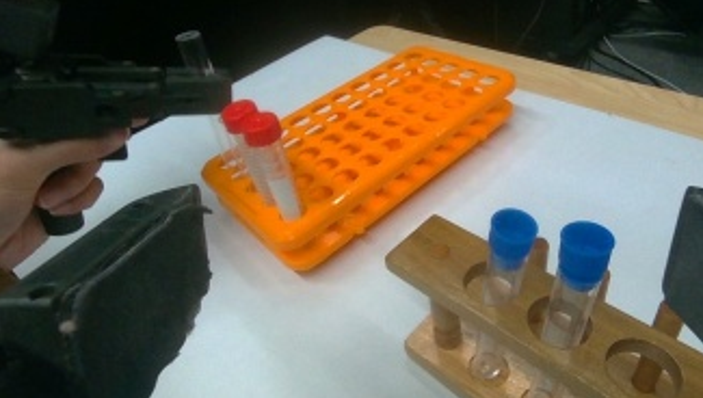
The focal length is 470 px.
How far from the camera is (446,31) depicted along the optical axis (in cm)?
162.9

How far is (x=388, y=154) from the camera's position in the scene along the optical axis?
0.332m

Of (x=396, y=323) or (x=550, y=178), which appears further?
(x=550, y=178)

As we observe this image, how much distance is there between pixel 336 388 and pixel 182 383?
9.3 centimetres

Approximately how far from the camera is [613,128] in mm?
375

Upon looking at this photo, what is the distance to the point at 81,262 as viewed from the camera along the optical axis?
0.064 meters

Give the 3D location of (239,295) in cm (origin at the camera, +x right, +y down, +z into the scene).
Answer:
(-7.5, 6.5, 32.8)

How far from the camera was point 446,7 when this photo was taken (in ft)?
5.167

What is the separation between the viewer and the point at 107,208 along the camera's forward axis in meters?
0.439

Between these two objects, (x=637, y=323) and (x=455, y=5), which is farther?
(x=455, y=5)

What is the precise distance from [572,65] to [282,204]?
1.645 m

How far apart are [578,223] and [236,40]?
48.19 inches

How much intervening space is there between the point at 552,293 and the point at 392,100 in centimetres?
25.9

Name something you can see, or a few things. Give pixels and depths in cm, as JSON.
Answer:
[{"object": "wooden rack", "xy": [438, 251], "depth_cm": 20.7}]

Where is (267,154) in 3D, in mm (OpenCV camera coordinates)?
(-46, -25, 263)

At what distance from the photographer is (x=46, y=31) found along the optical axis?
0.266 meters

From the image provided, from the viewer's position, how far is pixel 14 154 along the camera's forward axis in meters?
0.271

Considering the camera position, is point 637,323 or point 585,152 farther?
point 585,152
